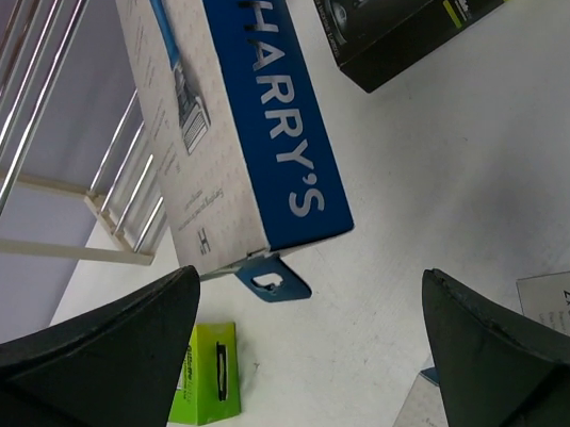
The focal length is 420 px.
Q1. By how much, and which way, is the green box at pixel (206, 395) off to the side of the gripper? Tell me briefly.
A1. About 11.4 cm left.

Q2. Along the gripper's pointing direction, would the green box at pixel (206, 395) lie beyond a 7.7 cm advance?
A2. No.

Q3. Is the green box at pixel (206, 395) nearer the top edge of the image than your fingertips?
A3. No.

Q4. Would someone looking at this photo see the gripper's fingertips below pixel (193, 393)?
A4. No.

